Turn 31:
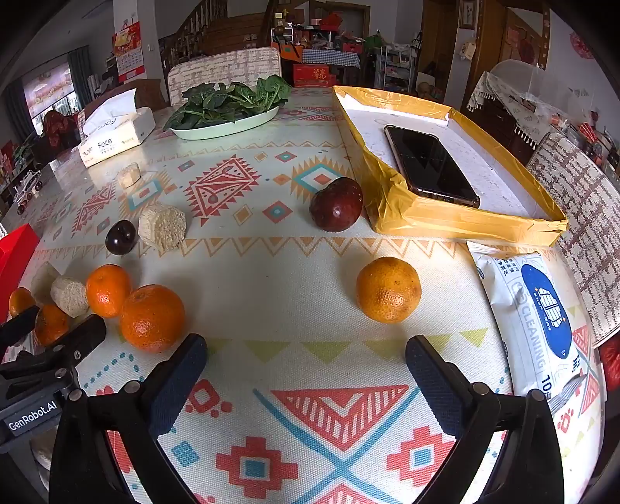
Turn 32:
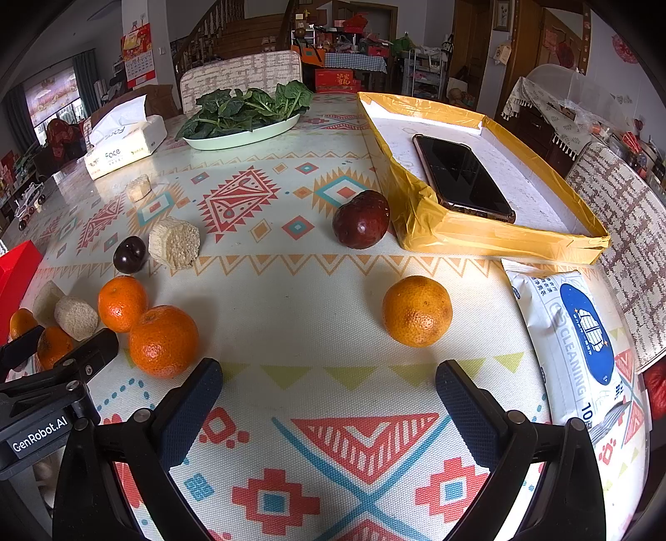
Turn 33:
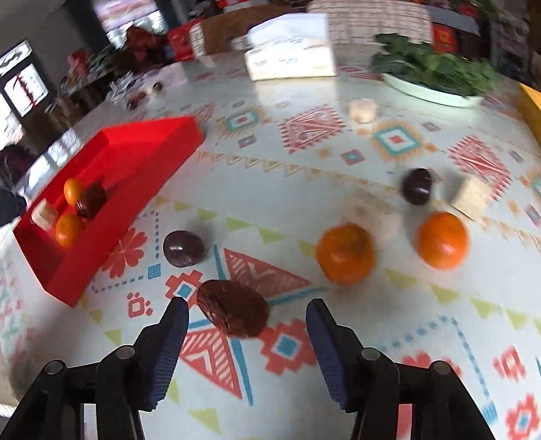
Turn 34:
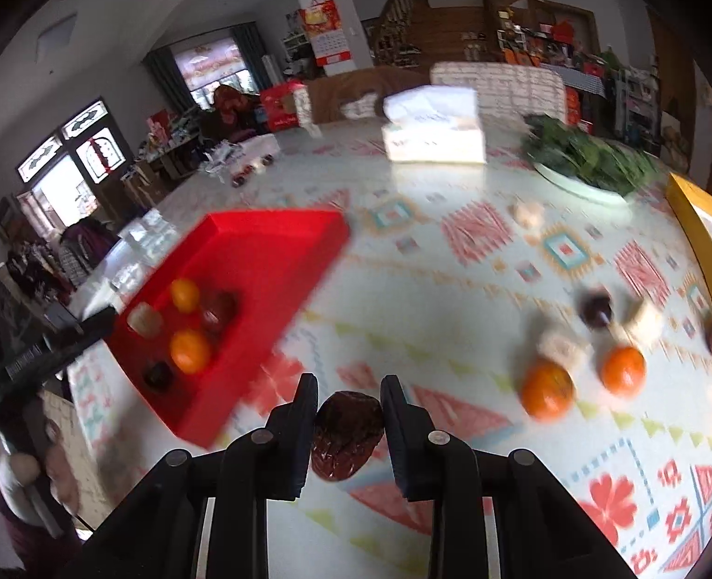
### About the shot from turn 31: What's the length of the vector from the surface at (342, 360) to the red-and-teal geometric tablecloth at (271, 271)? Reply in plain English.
roughly 6.6 centimetres

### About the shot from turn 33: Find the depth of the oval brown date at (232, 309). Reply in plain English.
I'd say 11.7 centimetres.

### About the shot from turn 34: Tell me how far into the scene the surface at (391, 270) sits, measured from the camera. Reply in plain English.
Somewhere near 24.4 centimetres.

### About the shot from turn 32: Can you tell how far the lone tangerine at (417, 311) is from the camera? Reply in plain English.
Somewhere near 10.1 centimetres.

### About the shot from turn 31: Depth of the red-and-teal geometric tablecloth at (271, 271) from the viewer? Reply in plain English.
14.2 centimetres or so.

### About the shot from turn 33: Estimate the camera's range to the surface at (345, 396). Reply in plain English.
Looks like 5.7 centimetres.

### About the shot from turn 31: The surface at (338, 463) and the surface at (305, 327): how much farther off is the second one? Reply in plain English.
Depth difference is 4.1 centimetres.

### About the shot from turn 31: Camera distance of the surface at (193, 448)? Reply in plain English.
I'd say 8.0 centimetres.

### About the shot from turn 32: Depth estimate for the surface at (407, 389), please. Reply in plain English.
It's 11.0 centimetres away.

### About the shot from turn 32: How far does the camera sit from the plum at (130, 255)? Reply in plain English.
About 13.7 centimetres.

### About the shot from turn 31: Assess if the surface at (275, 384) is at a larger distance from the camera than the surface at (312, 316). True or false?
False

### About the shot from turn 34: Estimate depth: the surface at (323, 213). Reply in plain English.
About 27.2 centimetres from the camera.

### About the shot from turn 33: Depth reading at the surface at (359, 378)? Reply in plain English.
The surface at (359, 378) sits about 6.3 centimetres away.

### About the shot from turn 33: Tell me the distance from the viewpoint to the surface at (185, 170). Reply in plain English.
Maybe 25.7 centimetres.

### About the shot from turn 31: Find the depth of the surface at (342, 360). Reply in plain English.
Estimated at 11.1 centimetres.

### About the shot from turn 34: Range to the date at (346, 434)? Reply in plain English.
Around 9.9 centimetres.

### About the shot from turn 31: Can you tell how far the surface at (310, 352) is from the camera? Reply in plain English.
Estimated at 11.4 centimetres.

